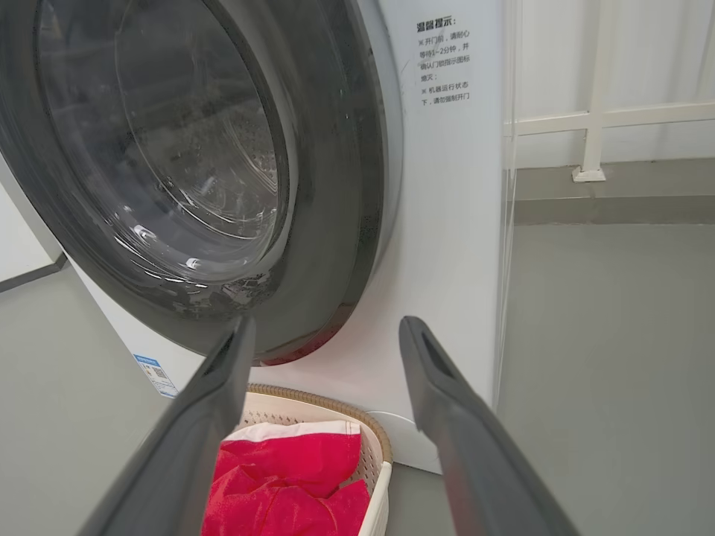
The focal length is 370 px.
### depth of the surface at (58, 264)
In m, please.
about 1.53 m

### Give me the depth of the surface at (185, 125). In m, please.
about 0.39 m

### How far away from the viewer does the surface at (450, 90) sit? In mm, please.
about 242 mm

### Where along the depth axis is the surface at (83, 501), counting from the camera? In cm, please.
about 51 cm

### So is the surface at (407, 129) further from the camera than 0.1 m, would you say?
yes

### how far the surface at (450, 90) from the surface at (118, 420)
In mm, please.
about 801 mm

